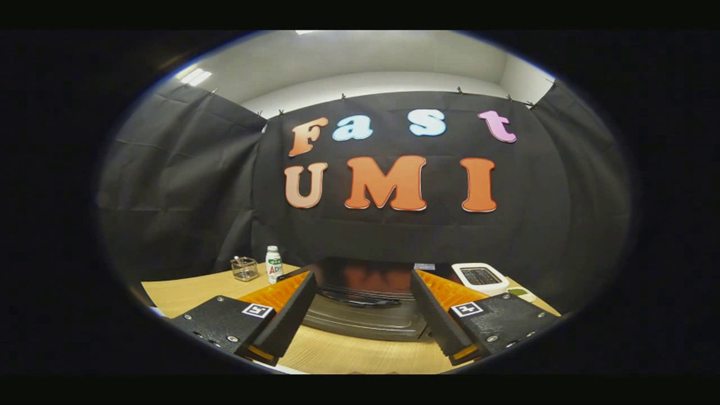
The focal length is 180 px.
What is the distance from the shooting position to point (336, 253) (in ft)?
2.650

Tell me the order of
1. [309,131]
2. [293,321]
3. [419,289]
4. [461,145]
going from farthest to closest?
[309,131]
[461,145]
[419,289]
[293,321]

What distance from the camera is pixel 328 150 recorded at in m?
0.861

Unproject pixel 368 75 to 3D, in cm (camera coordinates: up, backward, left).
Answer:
(132.1, -117.1, -3.0)

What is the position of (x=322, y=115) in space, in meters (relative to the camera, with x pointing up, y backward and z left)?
(0.605, -0.900, 0.247)

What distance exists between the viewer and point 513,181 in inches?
23.09

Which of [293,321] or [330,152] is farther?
[330,152]

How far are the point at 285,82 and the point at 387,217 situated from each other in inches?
78.03

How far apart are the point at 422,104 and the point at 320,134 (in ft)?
1.844

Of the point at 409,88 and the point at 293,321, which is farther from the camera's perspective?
the point at 409,88

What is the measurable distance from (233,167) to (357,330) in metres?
1.185

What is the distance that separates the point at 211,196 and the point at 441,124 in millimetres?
1321

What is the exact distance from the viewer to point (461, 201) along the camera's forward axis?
66.0 cm

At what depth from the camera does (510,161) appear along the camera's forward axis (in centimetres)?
59.3

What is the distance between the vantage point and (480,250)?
2.038 ft

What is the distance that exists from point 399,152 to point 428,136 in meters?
0.162

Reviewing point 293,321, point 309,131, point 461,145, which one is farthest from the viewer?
point 309,131

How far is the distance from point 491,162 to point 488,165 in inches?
1.07

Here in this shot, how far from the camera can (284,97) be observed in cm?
136.5

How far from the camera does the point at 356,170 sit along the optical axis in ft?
2.634

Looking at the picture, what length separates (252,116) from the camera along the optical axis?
949mm

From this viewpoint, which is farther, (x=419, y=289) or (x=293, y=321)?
(x=419, y=289)

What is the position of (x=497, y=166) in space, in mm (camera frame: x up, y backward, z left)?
(199, -616, -579)
